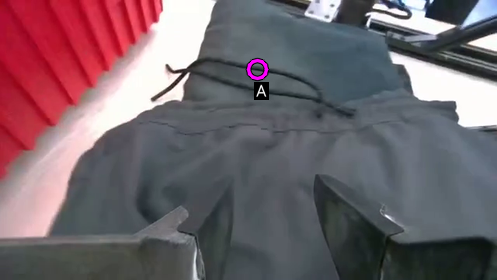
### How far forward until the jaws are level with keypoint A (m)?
Roughly 0.211 m ahead of the tips.

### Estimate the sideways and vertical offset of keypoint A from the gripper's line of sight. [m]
The offset is 0.003 m to the left and 0.034 m up.

